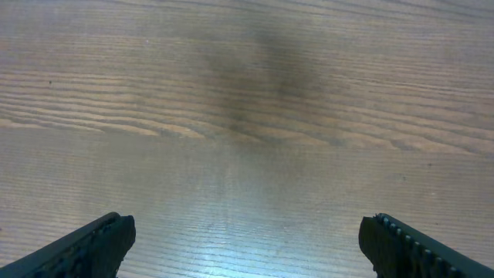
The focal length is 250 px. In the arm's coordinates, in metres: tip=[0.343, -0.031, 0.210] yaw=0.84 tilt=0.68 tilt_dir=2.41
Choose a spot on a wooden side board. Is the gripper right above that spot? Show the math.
Wooden side board: at (248, 209)
Where the gripper would land: (247, 206)
Error right in the picture ≈ 0.001 m
Error up in the picture ≈ -0.003 m
Picture right, in the arm's axes = (cos(yaw), sin(yaw)) = (cos(0.84), sin(0.84)) = (0.667, 0.745)
Picture up, in the arm's axes = (-sin(yaw), cos(yaw)) = (-0.745, 0.667)
Move = error right * picture right + error up * picture up = 0.001 * (0.667, 0.745) + (-0.003) * (-0.745, 0.667) = (0.003, -0.001) m
Goal = tip + move = (0.343, -0.031) + (0.003, -0.001) = (0.346, -0.032) m
Distance to move = sqrt(0.003^2 + (-0.001)^2) = 0.003 m
Lined up (within 0.02 m)? 0.003 < 0.02, so yes
